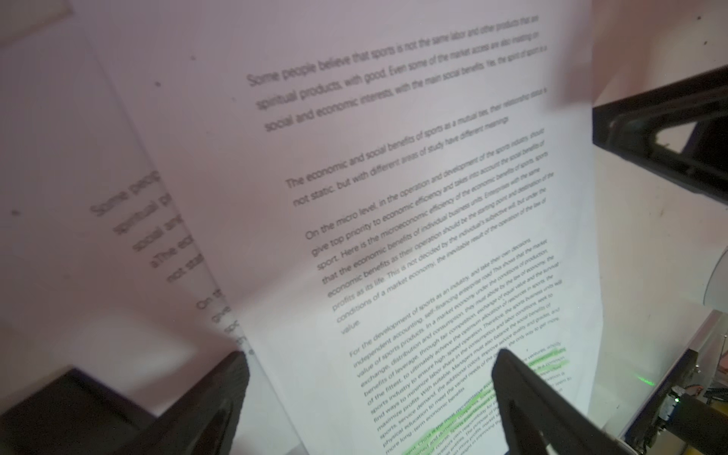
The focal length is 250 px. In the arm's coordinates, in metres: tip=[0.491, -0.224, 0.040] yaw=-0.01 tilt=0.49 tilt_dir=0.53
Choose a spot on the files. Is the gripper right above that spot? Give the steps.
Files: at (413, 165)
Where the gripper would land: (342, 336)
Error right in the image ≈ 0.033 m
Error up in the image ≈ 0.069 m
Image right, in the arm's axes = (cos(yaw), sin(yaw)) = (cos(-0.01), sin(-0.01)) = (1.000, -0.010)
Image up, in the arm's axes = (-sin(yaw), cos(yaw)) = (0.010, 1.000)
Move = error right × image right + error up × image up = 0.033 × (1.000, -0.010) + 0.069 × (0.010, 1.000) = (0.034, 0.069) m
Target = tip + move = (0.491, -0.224) + (0.034, 0.069) = (0.525, -0.155) m
Distance to move = √(0.034² + 0.069²) = 0.077 m
Lined up (within 0.02 m)? 0.077 ≥ 0.02, so no
